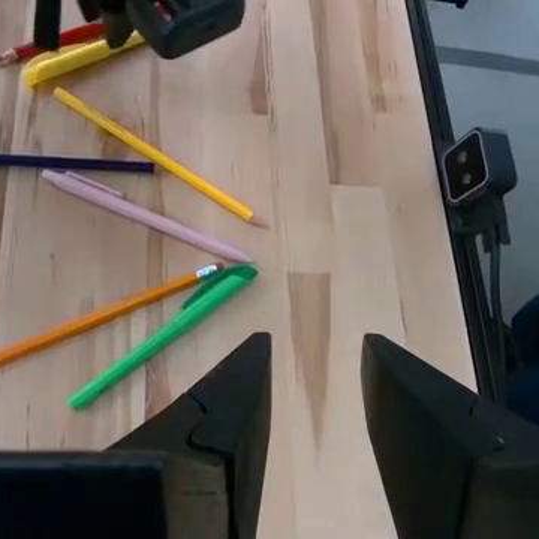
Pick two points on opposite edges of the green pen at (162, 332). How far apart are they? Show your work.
Physical size ≈ 13.7 cm
Edge pixels: (71, 403), (249, 265)
Apparent size = √((249 − 71)² + (403 − 265)²) = 225 px
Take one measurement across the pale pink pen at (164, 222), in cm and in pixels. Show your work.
Physical size ≈ 14.8 cm
Edge pixels: (42, 170), (250, 259)
Apparent size = √((250 − 42)² + (259 − 170)²) = 226 px
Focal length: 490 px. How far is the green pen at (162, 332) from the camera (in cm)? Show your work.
Depth = focal length × physical size ÷ apparent size = 490 × 13.7 ÷ 225 = 29.8 cm
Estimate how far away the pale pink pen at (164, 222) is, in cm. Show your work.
Depth = focal length × physical size ÷ apparent size = 490 × 14.8 ÷ 226 = 32.1 cm
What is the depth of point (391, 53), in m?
0.43
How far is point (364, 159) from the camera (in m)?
0.39
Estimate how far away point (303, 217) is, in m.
0.36
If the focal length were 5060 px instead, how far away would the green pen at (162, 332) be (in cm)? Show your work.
Depth = focal length × physical size ÷ apparent size = 5060 × 13.7 ÷ 225 = 308.1 cm
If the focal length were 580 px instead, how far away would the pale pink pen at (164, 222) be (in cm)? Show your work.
Depth = focal length × physical size ÷ apparent size = 580 × 14.8 ÷ 226 = 38.0 cm
